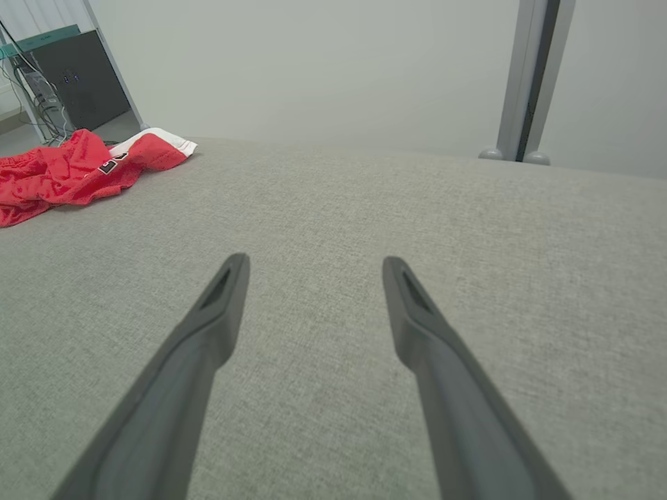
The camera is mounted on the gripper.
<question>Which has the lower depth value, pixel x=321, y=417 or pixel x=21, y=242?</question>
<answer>Pixel x=321, y=417.</answer>
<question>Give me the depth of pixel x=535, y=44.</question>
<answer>About 48 cm.</answer>
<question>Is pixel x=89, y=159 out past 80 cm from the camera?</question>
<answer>No.</answer>
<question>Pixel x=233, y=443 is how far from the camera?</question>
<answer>About 15 cm.</answer>
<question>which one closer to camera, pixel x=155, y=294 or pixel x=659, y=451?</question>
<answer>Pixel x=659, y=451.</answer>
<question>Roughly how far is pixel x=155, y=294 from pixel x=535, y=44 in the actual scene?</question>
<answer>About 58 cm.</answer>
